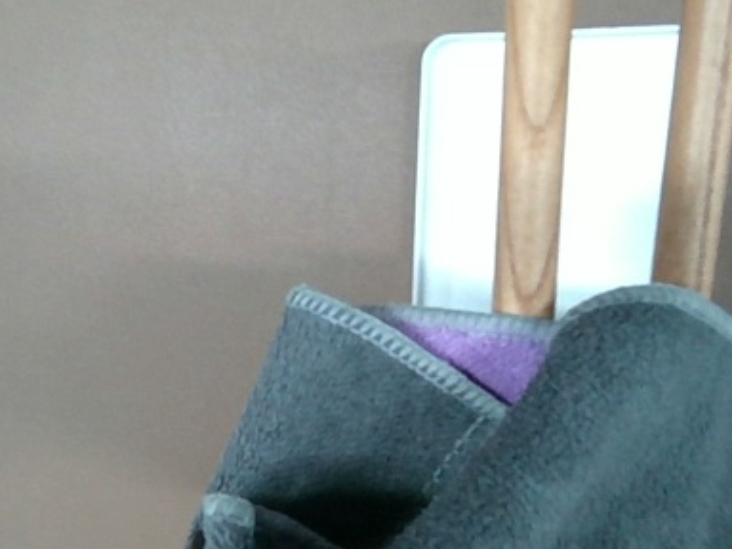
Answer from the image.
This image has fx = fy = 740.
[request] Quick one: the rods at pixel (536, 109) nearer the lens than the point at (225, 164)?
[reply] yes
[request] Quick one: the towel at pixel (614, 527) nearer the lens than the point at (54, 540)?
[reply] yes
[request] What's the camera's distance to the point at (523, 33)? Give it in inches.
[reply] 6.8 in
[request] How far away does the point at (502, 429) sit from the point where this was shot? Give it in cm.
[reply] 16.8 cm
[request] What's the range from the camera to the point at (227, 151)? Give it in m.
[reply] 0.319 m
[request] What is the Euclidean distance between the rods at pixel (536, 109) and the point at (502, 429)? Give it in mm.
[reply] 72 mm
